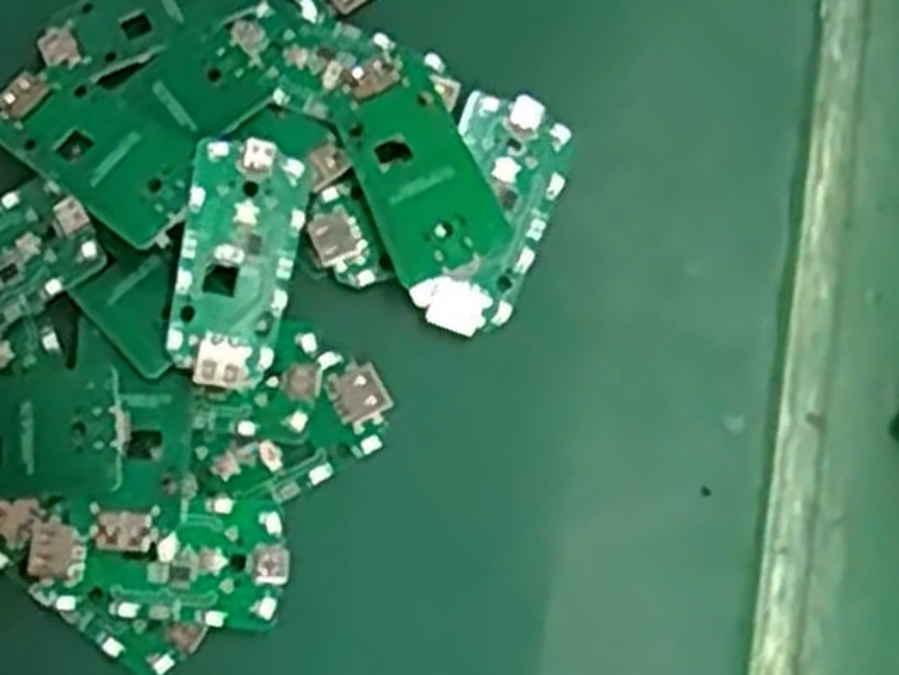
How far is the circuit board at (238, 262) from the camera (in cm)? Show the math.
Opposite edges: (259, 137), (217, 388)
Physical size ≈ 6.7 cm
Apparent size = √((259 − 217)² + (388 − 137)²) = 254 px
Focal length ≈ 1290 px
Distance = focal length × physical size / apparent size = 1290 × 6.7 / 254 = 34.0 cm
